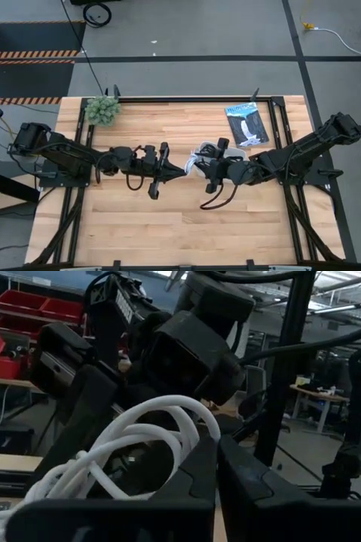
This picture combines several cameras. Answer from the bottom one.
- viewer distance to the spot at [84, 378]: 0.19 meters
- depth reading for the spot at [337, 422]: 4.88 meters
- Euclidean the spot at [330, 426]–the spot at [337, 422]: 0.24 meters
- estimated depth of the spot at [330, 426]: 4.76 meters
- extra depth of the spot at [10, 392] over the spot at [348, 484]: 2.21 meters
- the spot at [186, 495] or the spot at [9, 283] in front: The spot at [186, 495]
